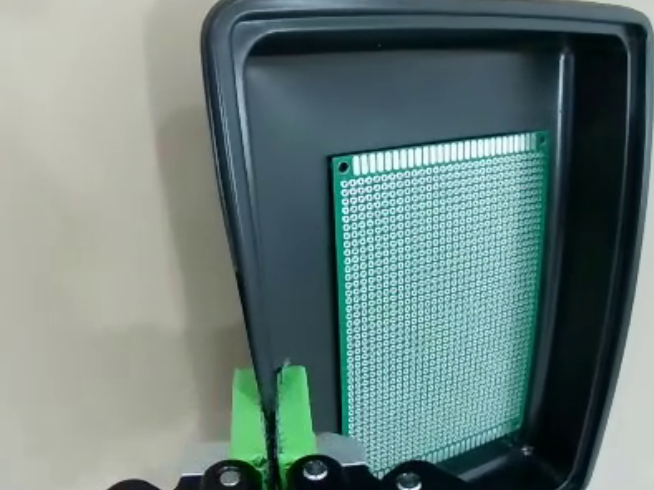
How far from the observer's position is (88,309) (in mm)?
144

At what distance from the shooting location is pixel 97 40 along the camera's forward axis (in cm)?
12.6

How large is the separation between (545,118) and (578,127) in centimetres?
1.2

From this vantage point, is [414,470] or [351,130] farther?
[351,130]

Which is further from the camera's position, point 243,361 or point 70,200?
point 243,361

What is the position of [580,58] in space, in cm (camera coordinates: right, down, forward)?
(7.9, -5.6, 16.8)

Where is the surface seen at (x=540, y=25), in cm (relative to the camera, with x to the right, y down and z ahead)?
(5.4, -5.4, 13.7)

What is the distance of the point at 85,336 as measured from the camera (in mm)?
146

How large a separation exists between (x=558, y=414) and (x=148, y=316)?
0.491 ft

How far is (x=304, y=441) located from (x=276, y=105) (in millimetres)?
76

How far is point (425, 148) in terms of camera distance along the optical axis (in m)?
0.158

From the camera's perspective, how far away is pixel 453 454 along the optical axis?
7.95 inches

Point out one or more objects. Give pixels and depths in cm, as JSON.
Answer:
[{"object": "loaded ESD tray", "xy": [422, 0], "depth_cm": 12.4}]

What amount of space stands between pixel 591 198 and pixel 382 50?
85 mm

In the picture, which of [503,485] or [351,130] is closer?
[351,130]

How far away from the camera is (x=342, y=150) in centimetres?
14.9

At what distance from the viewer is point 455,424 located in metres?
0.197

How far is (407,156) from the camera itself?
0.157m
